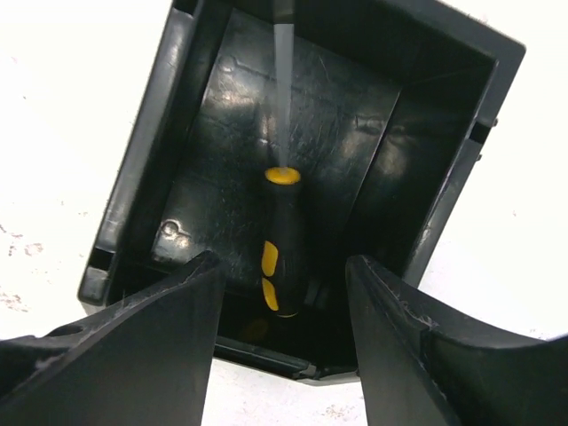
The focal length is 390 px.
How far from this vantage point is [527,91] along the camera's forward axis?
0.219 metres

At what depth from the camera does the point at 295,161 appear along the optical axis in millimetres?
208

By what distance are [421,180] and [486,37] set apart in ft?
0.186

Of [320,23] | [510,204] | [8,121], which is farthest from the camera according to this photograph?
[510,204]

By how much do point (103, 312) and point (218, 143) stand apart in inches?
5.07

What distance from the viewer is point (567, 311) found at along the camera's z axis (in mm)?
258

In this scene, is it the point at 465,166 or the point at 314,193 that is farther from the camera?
the point at 314,193

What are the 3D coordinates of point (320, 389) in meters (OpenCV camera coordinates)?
(0.024, 0.113, 0.245)

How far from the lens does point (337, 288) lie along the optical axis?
21.8 cm

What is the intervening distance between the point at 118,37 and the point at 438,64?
0.148 meters

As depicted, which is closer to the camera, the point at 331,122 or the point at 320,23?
the point at 320,23

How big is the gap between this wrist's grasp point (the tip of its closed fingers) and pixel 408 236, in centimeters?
5.1

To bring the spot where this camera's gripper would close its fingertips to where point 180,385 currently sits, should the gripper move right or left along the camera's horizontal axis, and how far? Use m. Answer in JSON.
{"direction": "left", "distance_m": 0.026}

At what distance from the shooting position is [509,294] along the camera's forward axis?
249 mm

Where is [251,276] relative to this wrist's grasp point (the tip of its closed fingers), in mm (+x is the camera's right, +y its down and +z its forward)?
(-18, 18, 70)

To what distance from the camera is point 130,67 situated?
0.622 feet

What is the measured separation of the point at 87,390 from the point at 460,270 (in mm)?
231

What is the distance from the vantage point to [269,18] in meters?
0.186

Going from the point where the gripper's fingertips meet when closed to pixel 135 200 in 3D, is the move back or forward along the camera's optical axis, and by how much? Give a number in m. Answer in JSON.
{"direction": "back", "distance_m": 0.018}

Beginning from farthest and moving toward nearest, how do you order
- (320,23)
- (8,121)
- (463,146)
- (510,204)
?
(510,204), (8,121), (320,23), (463,146)

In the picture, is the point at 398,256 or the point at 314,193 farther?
the point at 314,193

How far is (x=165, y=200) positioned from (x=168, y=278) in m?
0.092

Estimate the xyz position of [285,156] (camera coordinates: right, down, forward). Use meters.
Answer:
(0.001, -0.030, 0.207)

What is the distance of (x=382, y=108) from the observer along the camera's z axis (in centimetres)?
20.8

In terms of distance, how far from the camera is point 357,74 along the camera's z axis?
7.90 inches

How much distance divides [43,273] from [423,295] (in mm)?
197

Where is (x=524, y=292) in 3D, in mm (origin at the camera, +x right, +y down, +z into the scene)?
(160, 53, 250)
